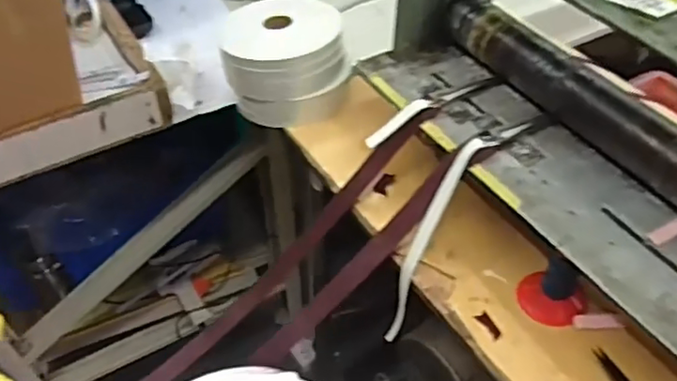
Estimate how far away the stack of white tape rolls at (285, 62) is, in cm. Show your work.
Endpoints: (221, 62), (350, 62)
Physical span ≈ 17.7 cm
Span in pixels = 350 − 221 = 129 px
Focal length ≈ 610 px
Distance = focal length × physical span / span in pixels = 610 × 17.7 / 129 = 83.7 cm
